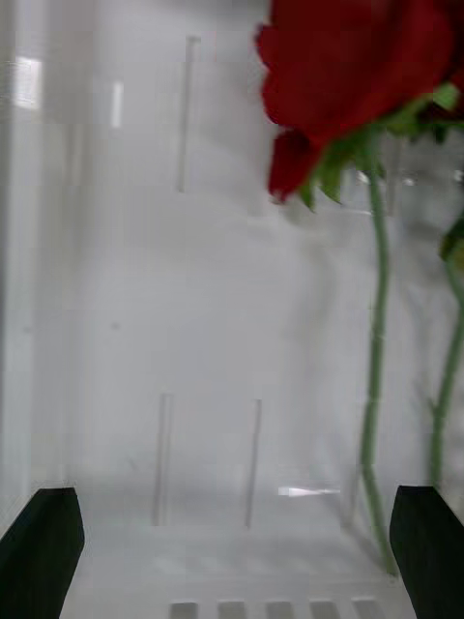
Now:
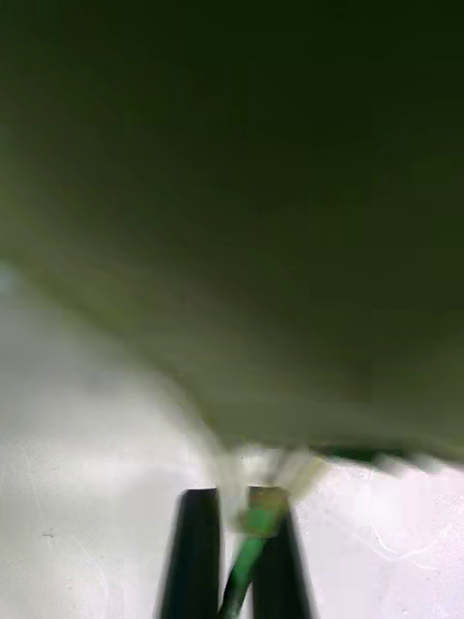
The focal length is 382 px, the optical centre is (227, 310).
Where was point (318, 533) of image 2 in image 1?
out of view
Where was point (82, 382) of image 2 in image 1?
out of view
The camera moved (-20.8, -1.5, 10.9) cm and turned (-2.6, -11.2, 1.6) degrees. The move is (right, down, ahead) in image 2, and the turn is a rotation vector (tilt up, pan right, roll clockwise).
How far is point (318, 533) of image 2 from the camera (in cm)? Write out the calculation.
Same point in image 1: out of view, so can't triangulate
Estimated depth: about 11.7 cm
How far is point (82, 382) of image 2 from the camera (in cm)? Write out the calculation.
Same point in image 1: out of view, so can't triangulate
Estimated depth: about 11.6 cm
